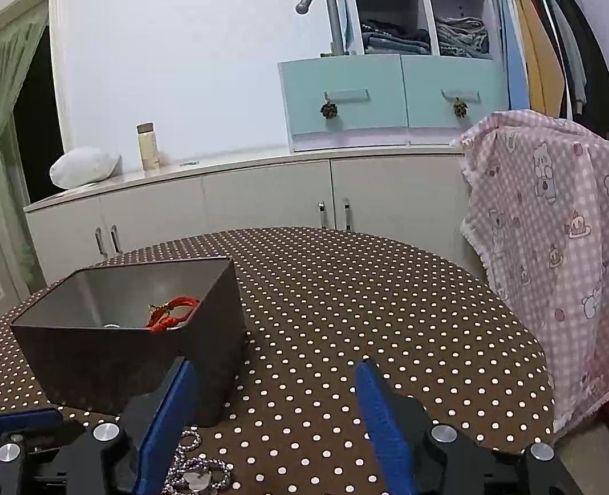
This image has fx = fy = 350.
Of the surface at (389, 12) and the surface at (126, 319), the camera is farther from the surface at (389, 12).
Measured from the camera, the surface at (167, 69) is 1.31 m away.
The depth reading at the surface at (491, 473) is 0.06 m.
